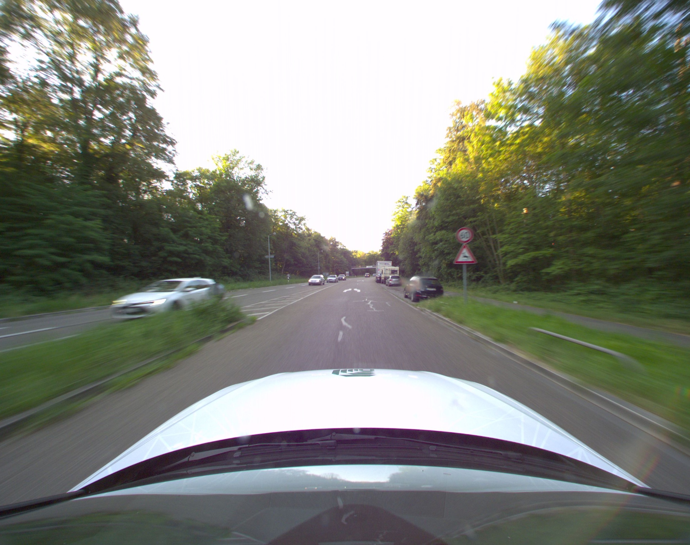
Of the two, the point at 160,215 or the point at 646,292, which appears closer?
the point at 646,292

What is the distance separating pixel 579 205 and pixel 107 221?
33179 mm

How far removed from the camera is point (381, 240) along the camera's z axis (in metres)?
60.8

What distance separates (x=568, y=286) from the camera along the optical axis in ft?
43.7

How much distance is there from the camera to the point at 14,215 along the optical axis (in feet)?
51.9

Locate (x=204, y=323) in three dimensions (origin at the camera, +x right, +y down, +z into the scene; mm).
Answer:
(-3762, 1355, 6702)

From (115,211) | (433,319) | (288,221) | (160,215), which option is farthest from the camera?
(288,221)

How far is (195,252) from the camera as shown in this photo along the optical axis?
26.6 meters

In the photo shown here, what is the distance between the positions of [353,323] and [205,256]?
1031 inches

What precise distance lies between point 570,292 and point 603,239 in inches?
120

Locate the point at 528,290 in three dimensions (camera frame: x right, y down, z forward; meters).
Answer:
(10.97, 1.21, 15.82)

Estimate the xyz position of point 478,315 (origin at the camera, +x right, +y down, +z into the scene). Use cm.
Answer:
(375, 129, 753)

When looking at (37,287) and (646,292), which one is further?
(37,287)

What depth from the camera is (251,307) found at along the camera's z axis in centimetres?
1214

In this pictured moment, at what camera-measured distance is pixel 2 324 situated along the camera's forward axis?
9.44 m

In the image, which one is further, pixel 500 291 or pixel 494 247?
pixel 494 247

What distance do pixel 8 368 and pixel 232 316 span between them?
440cm

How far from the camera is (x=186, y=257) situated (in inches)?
1029

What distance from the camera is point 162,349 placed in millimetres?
4317

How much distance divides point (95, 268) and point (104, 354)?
23997 mm

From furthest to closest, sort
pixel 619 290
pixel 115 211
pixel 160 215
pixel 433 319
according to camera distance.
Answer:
pixel 160 215 → pixel 115 211 → pixel 619 290 → pixel 433 319

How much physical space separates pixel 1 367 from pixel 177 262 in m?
26.7

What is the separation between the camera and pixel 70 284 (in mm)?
16270
